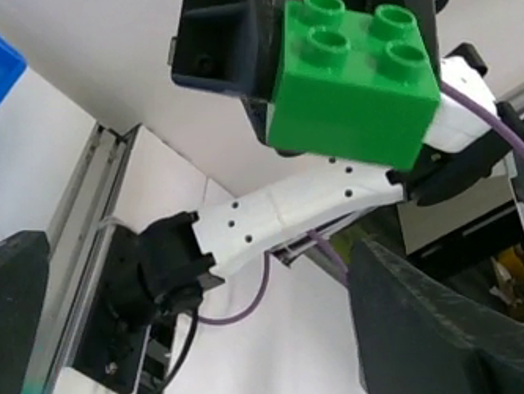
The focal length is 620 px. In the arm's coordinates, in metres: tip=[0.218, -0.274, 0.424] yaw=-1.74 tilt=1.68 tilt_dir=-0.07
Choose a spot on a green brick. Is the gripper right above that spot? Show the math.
Green brick: pixel (353, 78)
Spot straight below the gripper: (193, 249)
Error right in the picture ~ -0.006 m (measured in the arm's xy plane; from this camera angle, the point appears right of the landing spot)
Error up in the picture ~ 0.005 m
Picture right, in the arm's axes = (cos(yaw), sin(yaw)) = (cos(-1.74), sin(-1.74)) = (-0.168, -0.986)
Picture up, in the arm's axes = (-sin(yaw), cos(yaw)) = (0.986, -0.168)
Move = error right * picture right + error up * picture up = -0.006 * (-0.168, -0.986) + 0.005 * (0.986, -0.168) = (0.006, 0.005) m
Target = tip + move = (0.218, -0.274) + (0.006, 0.005) = (0.224, -0.269) m
Length of the move = sqrt(0.006**2 + 0.005**2) = 0.008 m
Lined up (within 0.02 m)? 0.008 < 0.02, so yes
